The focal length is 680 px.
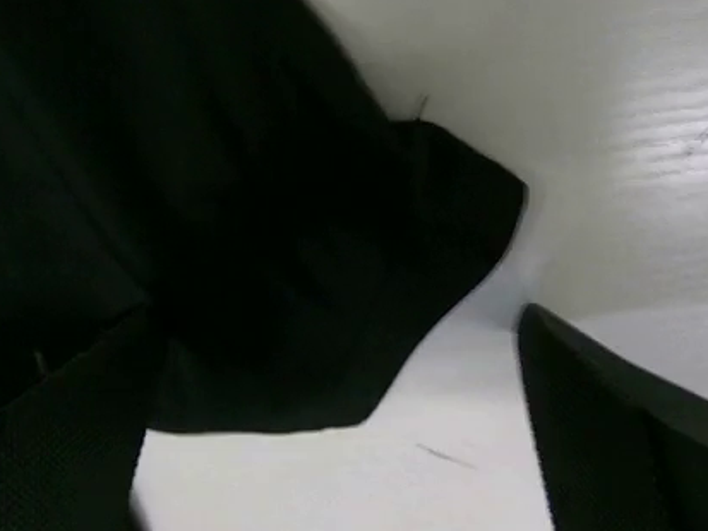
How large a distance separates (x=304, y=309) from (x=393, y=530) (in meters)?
0.091

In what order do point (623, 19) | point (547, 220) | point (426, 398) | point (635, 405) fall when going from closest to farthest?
point (635, 405) → point (623, 19) → point (547, 220) → point (426, 398)

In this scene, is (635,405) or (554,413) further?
(554,413)

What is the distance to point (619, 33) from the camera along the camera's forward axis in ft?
0.371

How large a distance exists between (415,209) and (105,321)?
0.261 ft

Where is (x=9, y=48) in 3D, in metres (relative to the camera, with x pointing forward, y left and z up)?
(0.125, 0.065, 0.041)

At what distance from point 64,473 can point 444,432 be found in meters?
0.100

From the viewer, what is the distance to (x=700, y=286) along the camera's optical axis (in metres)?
0.140

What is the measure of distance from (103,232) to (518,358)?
0.320 ft

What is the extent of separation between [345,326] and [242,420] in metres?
0.040

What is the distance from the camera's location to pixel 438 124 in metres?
0.128

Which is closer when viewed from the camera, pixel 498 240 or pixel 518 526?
pixel 498 240

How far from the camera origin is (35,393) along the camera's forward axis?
0.095 meters

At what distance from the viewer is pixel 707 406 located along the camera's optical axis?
91 mm

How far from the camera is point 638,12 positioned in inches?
4.35

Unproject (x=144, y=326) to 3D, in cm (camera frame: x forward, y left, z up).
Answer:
(13.9, 4.3, -1.2)

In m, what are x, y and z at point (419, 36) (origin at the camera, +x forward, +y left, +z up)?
(0.119, -0.012, 0.041)

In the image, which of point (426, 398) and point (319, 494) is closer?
point (426, 398)

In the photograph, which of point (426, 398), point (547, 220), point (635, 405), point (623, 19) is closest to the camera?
point (635, 405)

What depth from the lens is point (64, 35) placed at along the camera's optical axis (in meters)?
0.125

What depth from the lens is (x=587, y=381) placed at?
10.5 cm

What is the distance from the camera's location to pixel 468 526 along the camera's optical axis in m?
0.198

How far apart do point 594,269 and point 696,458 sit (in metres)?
0.074
